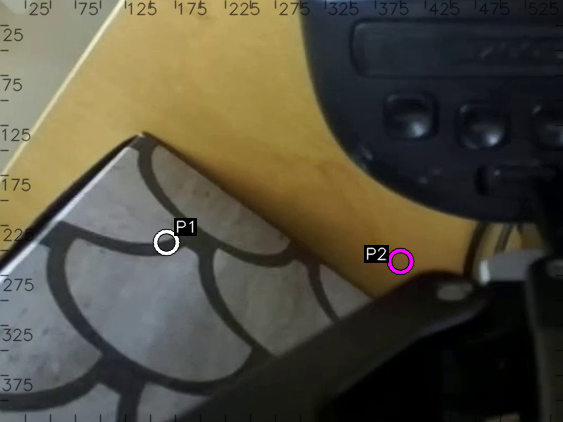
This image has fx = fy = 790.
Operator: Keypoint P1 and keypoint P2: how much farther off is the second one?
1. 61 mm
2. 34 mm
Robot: 2
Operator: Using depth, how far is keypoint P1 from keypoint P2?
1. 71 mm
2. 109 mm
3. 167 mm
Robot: 1
